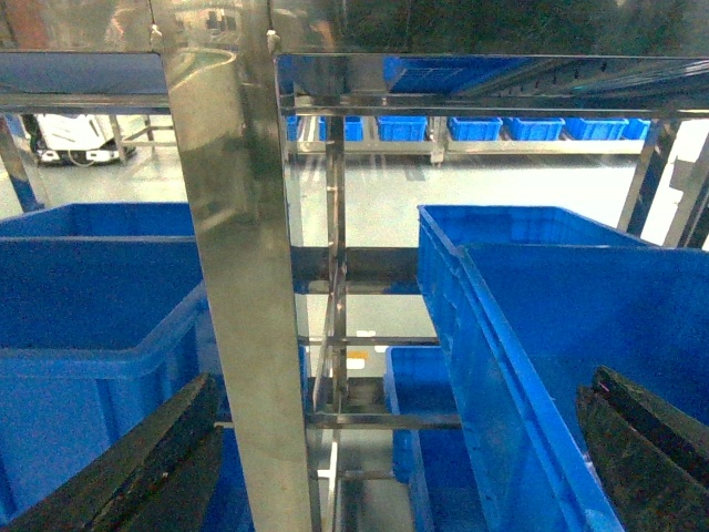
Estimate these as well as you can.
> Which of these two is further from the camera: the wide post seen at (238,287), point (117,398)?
Between the wide post seen at (238,287) and point (117,398), the more distant from the lens is point (117,398).
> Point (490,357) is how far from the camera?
Point (490,357) lies at roughly 40.1 centimetres from the camera.
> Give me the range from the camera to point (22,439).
Relative to the camera, point (22,439) sits at a depth of 34.3 centimetres.
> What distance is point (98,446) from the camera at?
The camera sees point (98,446) at a depth of 34.5 centimetres.
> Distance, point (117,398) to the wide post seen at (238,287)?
Going straight from point (117,398) to the wide post seen at (238,287) covers 21.2 centimetres.
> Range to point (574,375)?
In camera coordinates, point (574,375) has a depth of 58.9 centimetres.
